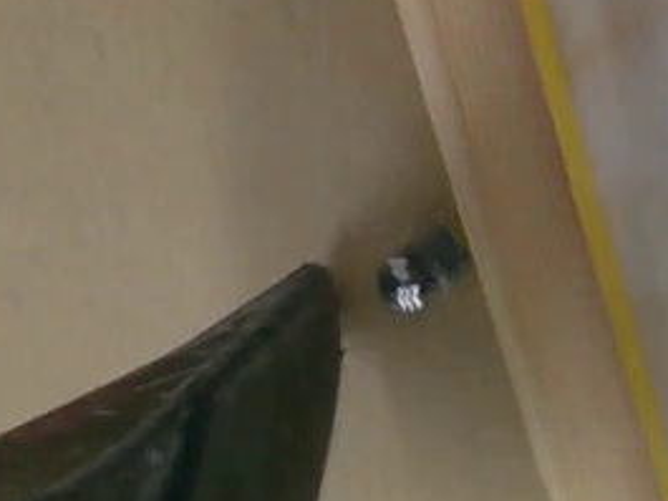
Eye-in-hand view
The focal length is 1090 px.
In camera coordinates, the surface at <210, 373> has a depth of 4.3 in.
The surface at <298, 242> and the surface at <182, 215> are 0.7 in apart.
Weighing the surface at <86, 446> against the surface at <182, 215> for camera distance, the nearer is the surface at <86, 446>.
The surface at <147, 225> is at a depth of 6.7 in.
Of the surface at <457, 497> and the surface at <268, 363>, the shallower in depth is the surface at <268, 363>.
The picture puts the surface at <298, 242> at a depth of 6.5 in.
